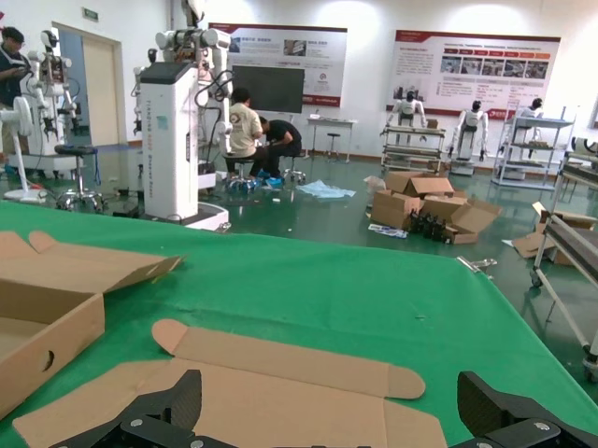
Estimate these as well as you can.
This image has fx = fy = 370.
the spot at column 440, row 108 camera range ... 608cm
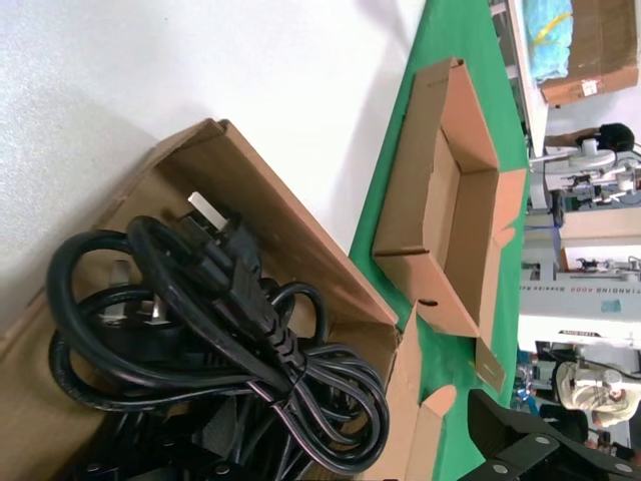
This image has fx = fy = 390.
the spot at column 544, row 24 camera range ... 116cm
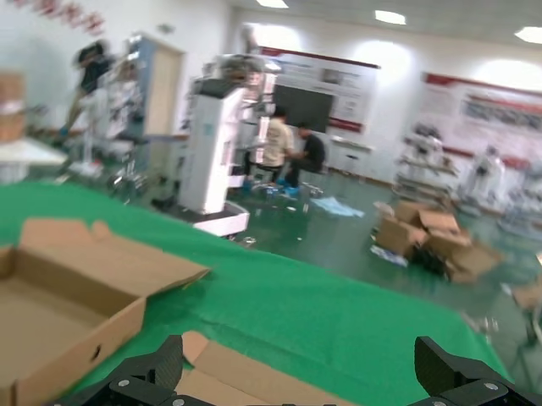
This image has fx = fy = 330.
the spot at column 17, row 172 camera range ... 265cm
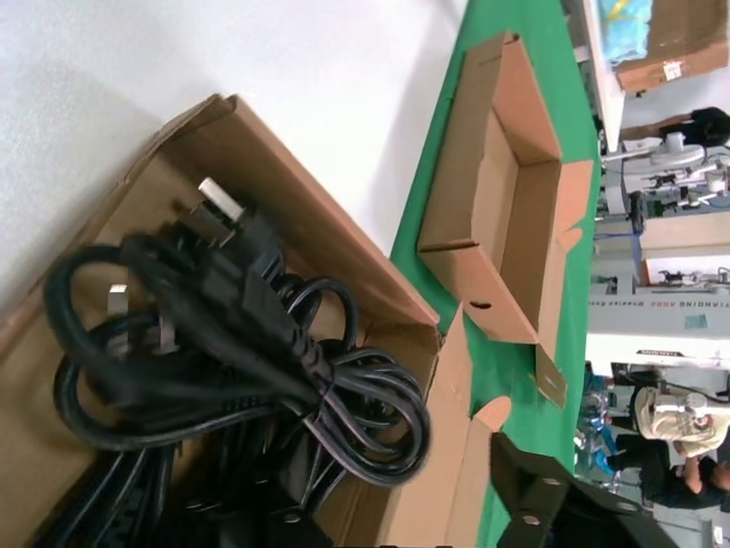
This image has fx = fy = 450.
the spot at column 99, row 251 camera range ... 15cm
